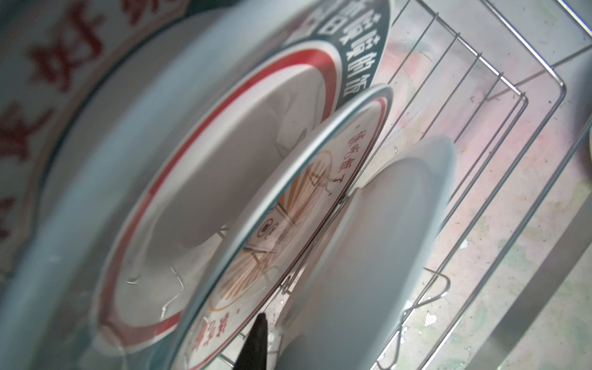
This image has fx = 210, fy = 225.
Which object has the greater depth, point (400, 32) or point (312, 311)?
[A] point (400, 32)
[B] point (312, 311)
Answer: [A] point (400, 32)
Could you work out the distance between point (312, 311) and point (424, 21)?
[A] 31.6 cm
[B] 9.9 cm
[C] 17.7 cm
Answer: [A] 31.6 cm
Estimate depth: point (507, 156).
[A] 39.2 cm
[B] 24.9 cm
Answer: [B] 24.9 cm
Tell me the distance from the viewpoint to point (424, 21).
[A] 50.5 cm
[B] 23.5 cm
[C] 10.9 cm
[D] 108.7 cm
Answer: [B] 23.5 cm
